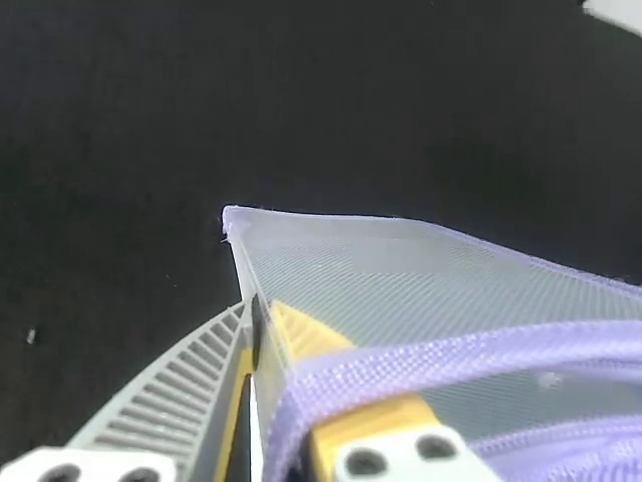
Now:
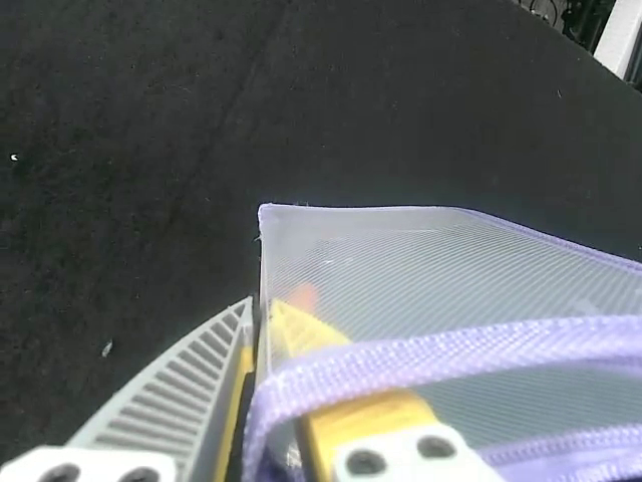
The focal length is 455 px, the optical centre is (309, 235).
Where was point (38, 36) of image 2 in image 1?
out of view
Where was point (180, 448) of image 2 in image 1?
on the gripper
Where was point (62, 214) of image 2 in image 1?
out of view
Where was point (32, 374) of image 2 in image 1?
out of view
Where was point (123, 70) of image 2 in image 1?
out of view
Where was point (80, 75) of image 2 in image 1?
out of view
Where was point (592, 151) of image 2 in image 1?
[449, 61]
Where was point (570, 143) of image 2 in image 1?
[426, 59]
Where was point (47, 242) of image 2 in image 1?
out of view
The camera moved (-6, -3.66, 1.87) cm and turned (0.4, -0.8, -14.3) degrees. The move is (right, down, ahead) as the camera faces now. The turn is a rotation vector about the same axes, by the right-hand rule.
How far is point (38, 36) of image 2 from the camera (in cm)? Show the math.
Same point in image 1: out of view, so can't triangulate
Estimated depth ≈ 25.5 cm
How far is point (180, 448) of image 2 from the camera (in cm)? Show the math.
Same point in image 1: it moves with the camera, so can't triangulate
Estimated depth ≈ 8.2 cm
